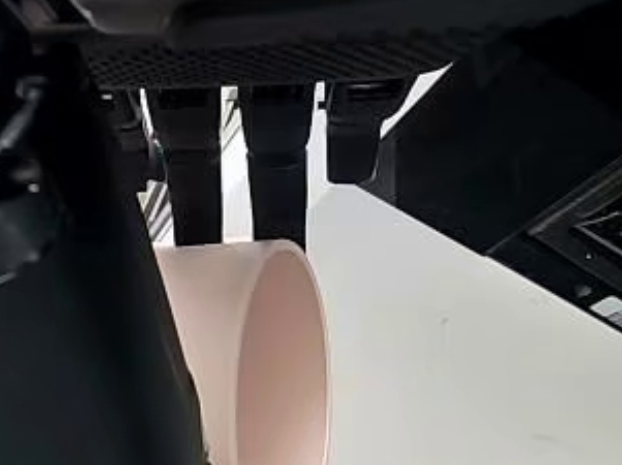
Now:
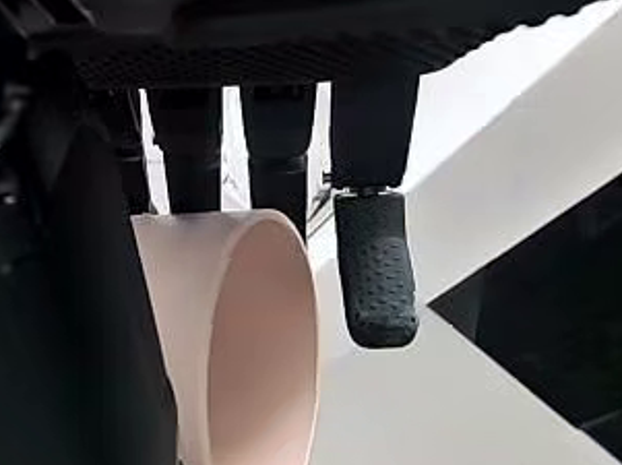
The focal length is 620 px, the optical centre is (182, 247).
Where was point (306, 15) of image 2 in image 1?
on the gripper
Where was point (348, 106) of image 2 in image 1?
on the gripper
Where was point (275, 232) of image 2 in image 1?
moved
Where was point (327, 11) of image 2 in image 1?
on the gripper
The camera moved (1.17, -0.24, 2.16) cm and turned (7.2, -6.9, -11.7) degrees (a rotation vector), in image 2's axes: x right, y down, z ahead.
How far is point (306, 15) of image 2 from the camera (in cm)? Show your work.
Same point in image 1: it moves with the camera, so can't triangulate
Depth ≈ 6.5 cm
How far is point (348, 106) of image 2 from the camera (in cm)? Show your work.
Same point in image 1: it moves with the camera, so can't triangulate
Depth ≈ 12.8 cm
